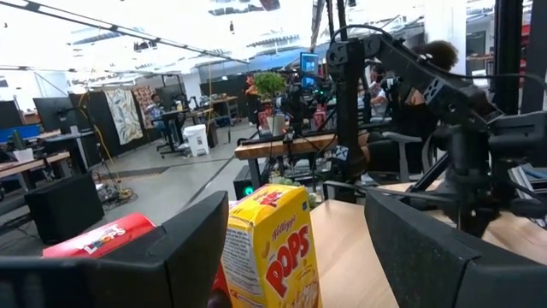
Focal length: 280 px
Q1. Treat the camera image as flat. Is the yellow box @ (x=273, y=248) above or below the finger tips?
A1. Below.

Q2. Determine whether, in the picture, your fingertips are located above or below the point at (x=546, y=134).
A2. Below.

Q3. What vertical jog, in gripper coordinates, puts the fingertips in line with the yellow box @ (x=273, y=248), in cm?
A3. 7.5 centimeters down.

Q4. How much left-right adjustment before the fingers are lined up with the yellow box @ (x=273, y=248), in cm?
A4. 1.1 centimeters to the left.

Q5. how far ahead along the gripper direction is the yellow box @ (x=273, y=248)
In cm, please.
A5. 6.8 centimeters.

